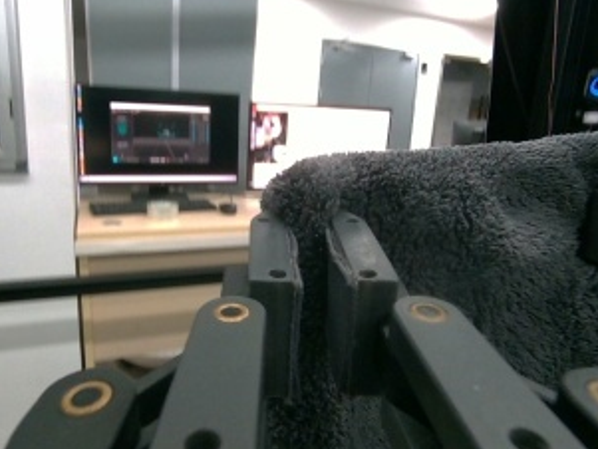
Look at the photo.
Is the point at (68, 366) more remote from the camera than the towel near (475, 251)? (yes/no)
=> yes
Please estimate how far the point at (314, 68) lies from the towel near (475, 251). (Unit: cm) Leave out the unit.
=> 400.0
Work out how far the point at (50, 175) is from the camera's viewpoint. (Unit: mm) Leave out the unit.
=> 1083
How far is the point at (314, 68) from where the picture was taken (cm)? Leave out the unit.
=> 387.9
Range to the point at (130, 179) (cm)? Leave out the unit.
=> 157.6
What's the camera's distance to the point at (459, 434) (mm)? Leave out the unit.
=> 50
